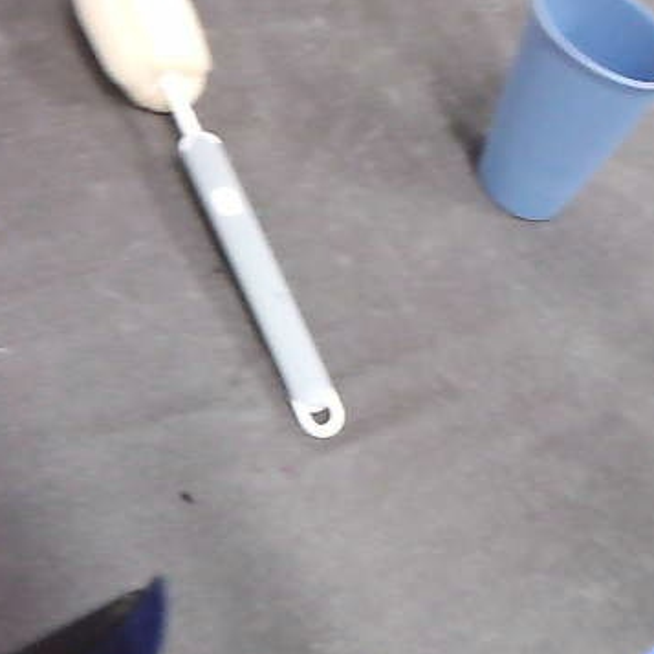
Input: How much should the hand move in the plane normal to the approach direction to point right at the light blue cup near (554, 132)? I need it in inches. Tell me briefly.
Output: Move the gripper 2.5 in right and 2.7 in up.
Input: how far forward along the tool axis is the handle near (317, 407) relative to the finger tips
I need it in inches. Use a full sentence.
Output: In the pointing direction, the distance still to close between the jaws and the handle near (317, 407) is 9.1 in.
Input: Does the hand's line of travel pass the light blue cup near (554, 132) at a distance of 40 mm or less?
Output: No.
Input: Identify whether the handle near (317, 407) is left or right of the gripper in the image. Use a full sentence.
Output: The side of the gripper that the handle near (317, 407) is on is the left.
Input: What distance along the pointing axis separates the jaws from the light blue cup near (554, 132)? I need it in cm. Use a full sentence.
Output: Only counting the approach direction, the light blue cup near (554, 132) is forward of the fingertip plane by 35.2 cm.
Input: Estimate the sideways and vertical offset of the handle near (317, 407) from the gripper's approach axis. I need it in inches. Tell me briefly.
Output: The gripper should go 2.0 in left and 1.7 in down.
